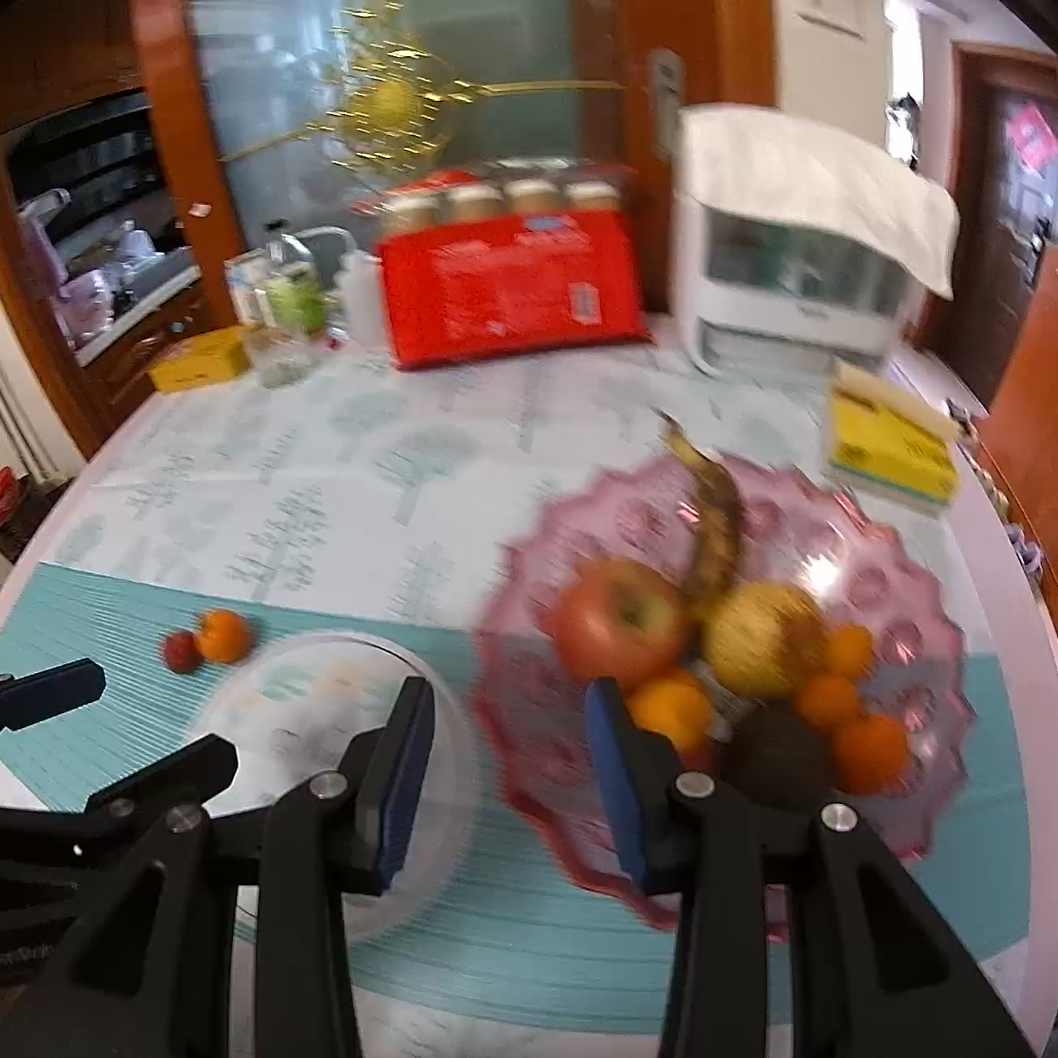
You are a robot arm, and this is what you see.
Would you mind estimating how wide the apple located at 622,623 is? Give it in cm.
To grasp the apple located at 622,623, the gripper must open about 6.3 cm.
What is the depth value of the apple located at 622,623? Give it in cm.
The apple located at 622,623 appears at a camera distance of 21.2 cm.
